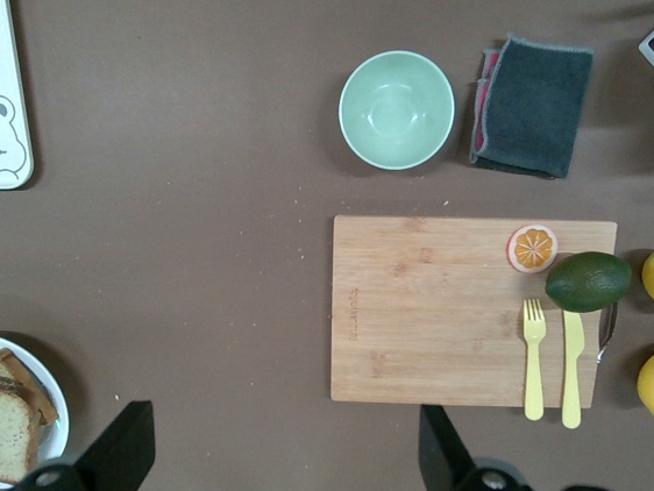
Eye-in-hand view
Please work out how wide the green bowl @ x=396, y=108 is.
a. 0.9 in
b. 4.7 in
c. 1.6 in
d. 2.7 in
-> b.
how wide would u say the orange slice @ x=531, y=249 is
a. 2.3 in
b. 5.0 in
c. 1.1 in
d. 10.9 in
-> a.
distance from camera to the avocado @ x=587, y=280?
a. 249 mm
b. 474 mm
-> b.
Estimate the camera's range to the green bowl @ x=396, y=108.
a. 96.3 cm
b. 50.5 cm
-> b.
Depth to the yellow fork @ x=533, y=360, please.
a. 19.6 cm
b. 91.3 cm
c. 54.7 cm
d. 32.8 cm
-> c.
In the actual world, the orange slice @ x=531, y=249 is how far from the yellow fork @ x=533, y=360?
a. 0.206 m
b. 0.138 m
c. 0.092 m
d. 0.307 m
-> b.
